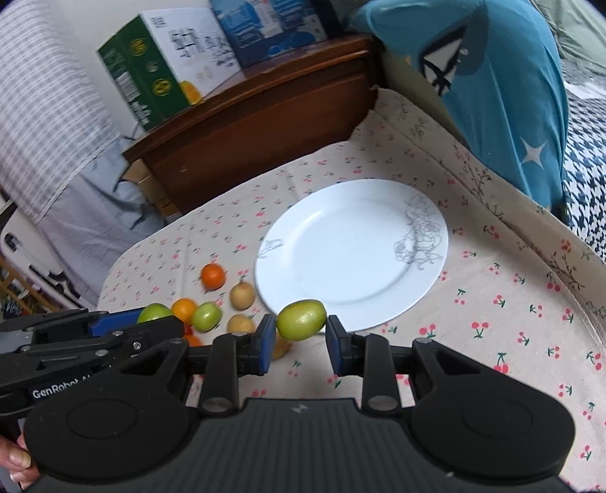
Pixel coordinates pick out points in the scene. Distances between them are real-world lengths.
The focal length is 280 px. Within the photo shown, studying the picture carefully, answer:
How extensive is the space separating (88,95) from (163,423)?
89.0cm

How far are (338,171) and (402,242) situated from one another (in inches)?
7.05

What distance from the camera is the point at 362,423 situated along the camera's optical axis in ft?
0.164

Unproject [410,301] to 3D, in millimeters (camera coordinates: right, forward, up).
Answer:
(91, 218, -38)

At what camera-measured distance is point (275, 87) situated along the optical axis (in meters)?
0.389

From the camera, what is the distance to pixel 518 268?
196 mm

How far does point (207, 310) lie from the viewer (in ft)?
0.955

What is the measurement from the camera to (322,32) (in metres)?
0.458

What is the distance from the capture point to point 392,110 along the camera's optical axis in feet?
1.145

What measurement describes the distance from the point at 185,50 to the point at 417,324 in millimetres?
544

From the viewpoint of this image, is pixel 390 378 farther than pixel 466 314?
No

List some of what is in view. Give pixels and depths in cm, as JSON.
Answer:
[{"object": "yellow-green fruit", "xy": [301, 319], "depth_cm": 14.6}]

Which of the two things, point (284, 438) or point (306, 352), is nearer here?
point (284, 438)

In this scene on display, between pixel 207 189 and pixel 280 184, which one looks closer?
pixel 280 184

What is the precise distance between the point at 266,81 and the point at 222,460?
452mm

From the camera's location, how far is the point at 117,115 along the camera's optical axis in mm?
725

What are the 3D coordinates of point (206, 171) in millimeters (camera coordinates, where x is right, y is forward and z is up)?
(-177, 499, 157)

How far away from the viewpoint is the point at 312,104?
415 millimetres
